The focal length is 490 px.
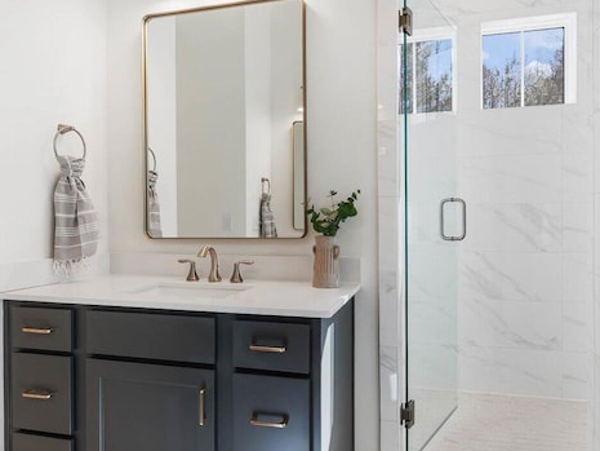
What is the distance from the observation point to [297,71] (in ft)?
6.69

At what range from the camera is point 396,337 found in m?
1.90

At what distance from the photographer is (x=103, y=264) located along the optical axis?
7.62ft

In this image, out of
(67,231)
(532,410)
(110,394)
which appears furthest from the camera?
(532,410)

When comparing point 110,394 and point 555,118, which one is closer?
point 110,394

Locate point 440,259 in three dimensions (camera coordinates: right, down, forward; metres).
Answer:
(0.69, 0.17, 2.36)

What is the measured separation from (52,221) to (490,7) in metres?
2.62

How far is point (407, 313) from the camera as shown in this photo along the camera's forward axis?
6.35 feet

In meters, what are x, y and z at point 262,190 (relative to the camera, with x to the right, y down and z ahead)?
(-0.16, -0.15, 2.10)

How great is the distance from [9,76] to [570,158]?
2792 millimetres

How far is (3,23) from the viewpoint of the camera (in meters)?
1.82

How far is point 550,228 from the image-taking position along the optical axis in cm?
280

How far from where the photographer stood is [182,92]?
221 centimetres

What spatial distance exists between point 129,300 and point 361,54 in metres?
1.29

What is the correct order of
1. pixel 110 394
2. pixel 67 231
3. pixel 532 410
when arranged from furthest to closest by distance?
1. pixel 532 410
2. pixel 67 231
3. pixel 110 394

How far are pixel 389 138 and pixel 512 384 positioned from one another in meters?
1.89

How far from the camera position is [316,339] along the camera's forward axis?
146 centimetres

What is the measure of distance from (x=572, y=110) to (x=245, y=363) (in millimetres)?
2384

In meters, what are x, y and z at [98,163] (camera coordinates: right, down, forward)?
(-0.93, -0.29, 2.30)

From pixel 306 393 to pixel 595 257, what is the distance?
1210 millimetres

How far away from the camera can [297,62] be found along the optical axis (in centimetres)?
204

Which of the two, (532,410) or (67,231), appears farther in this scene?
(532,410)

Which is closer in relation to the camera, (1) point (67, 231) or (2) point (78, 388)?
(2) point (78, 388)
